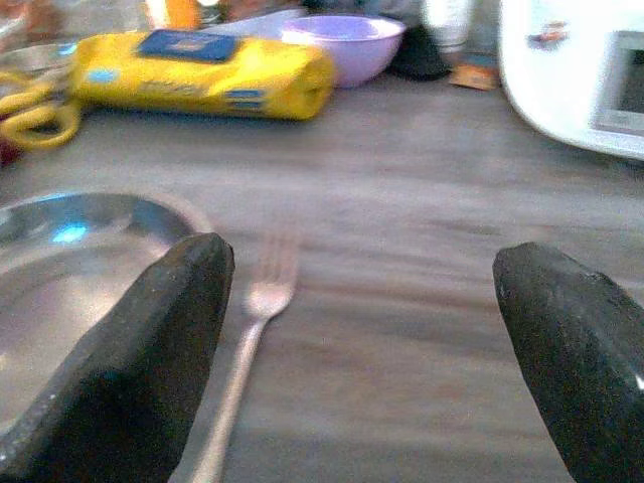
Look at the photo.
more distant: pixel (95, 93) or the fork at (245, 342) ... pixel (95, 93)
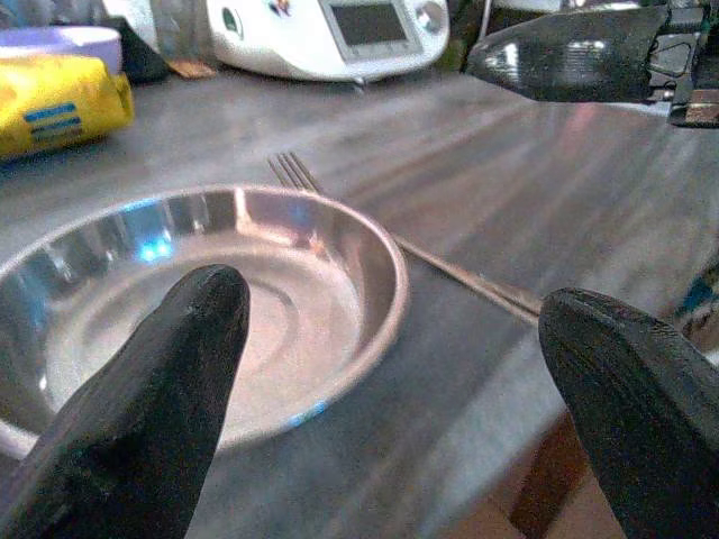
more distant: pixel (8, 63) or pixel (291, 382) ... pixel (8, 63)
